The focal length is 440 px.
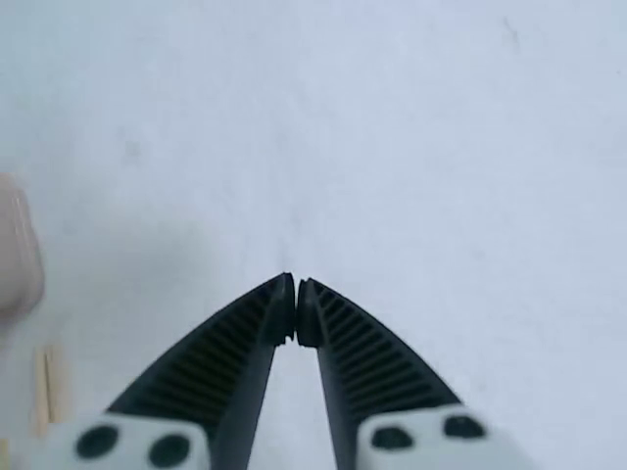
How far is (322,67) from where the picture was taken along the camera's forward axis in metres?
0.24

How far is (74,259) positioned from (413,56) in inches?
8.18

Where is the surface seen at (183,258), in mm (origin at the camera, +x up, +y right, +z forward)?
(-12, -71, 227)

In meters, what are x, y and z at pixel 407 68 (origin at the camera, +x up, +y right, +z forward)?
(0.090, 0.045, 0.239)

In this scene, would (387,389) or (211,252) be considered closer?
(387,389)

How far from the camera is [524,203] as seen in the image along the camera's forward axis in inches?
8.98

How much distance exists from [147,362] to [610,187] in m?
0.25

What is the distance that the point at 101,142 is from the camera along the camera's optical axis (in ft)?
0.77

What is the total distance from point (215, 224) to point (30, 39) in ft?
0.49

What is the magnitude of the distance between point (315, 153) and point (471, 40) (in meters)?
0.10

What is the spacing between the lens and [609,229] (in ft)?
0.74

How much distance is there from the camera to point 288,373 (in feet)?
0.72

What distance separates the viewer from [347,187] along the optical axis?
0.756ft

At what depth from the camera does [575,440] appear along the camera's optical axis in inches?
8.37

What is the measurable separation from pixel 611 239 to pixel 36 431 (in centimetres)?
30.1

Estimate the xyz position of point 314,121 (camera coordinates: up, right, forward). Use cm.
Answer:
(6.1, -0.4, 23.6)

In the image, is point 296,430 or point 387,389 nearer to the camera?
point 387,389

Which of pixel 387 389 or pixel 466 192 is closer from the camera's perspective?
pixel 387 389

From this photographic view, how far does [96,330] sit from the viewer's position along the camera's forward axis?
222mm

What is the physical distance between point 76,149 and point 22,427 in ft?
0.47

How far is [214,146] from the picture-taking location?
235 mm
